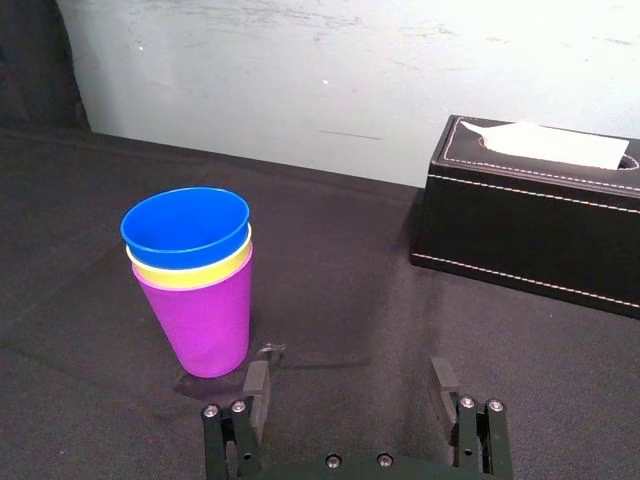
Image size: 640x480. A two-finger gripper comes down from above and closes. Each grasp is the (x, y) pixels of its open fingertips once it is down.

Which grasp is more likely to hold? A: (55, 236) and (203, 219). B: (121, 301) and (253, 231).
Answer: B

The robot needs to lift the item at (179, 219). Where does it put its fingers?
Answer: [[112, 278], [270, 245]]

